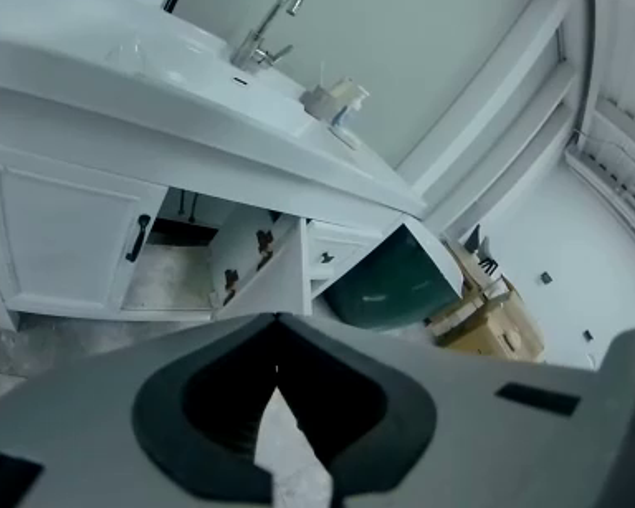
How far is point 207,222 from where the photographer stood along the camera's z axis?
0.892m

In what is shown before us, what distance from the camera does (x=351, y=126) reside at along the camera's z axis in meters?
1.131

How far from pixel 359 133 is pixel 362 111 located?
12.8 cm

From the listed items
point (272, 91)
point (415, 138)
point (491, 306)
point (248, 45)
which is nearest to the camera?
point (248, 45)

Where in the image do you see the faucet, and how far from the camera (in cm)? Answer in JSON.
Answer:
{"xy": [248, 50], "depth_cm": 49.0}

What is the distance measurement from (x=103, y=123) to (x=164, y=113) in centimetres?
8.0

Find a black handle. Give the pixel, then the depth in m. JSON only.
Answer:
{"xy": [139, 240], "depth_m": 0.334}

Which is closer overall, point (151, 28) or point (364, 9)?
point (151, 28)

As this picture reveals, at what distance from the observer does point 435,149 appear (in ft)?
4.743

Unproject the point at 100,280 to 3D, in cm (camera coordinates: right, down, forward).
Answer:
(-42.8, 7.7, 39.6)

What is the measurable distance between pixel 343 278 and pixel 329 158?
3.146ft

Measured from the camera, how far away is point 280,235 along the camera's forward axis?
22.02 inches

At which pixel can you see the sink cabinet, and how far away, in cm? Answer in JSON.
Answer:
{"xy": [66, 230], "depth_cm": 27.2}

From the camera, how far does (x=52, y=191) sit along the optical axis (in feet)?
0.693

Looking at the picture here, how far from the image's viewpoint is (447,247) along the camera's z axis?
206.6 centimetres

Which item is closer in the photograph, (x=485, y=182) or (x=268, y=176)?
(x=268, y=176)

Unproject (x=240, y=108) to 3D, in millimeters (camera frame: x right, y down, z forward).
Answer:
(-197, -382, 560)

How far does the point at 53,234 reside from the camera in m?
0.264

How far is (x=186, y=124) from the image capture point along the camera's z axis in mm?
214

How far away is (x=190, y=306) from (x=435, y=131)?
1.638 metres
